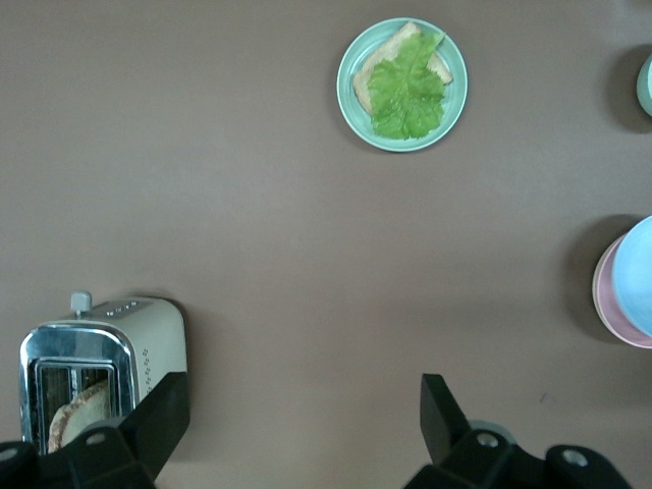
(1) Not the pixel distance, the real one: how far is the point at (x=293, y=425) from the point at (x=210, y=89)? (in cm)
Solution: Close to 58 cm.
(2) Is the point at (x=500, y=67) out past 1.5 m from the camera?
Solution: No.
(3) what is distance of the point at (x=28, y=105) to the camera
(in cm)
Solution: Around 65 cm.
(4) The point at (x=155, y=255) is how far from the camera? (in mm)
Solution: The camera is 662 mm from the point at (x=155, y=255).
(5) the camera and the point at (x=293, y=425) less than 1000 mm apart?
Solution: Yes.
